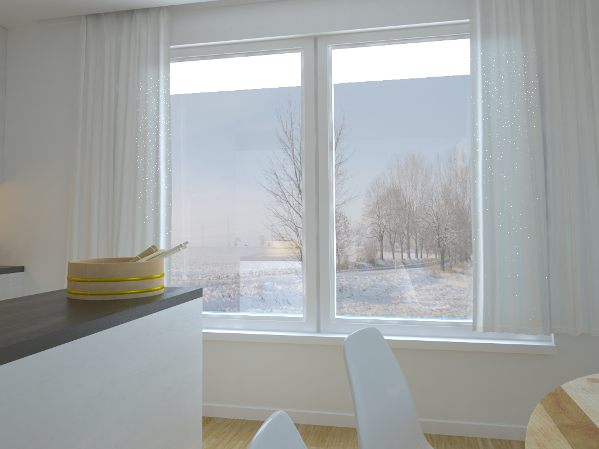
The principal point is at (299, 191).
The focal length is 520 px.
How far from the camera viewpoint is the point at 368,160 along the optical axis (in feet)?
10.9

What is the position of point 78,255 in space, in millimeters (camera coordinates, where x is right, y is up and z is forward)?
(-1513, -433, 3539)

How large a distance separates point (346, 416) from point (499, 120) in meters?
1.98

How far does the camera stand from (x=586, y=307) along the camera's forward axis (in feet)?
9.20

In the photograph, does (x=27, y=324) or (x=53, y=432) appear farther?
(x=27, y=324)

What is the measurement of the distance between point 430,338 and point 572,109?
1544mm

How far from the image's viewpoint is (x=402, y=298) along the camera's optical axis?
321cm

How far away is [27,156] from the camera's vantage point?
375cm

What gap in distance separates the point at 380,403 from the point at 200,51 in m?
2.72

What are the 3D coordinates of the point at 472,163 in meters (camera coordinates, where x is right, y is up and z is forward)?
(1.03, 0.16, 3.06)

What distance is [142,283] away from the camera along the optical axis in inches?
79.3

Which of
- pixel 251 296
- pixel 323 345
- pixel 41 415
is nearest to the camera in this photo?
pixel 41 415

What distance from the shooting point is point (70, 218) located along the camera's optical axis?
11.7ft

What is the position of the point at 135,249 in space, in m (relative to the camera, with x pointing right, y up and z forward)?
(-1.08, -0.38, 3.40)

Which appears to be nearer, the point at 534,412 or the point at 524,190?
the point at 534,412

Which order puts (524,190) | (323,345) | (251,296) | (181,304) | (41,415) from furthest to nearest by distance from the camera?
(251,296), (323,345), (524,190), (181,304), (41,415)

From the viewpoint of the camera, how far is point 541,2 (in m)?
3.02

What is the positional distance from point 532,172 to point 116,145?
262 centimetres

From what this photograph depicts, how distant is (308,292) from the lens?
3.31 m

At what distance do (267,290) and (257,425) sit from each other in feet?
2.70

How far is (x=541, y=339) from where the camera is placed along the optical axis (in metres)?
3.00

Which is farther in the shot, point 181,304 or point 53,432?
point 181,304

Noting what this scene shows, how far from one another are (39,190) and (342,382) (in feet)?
8.18
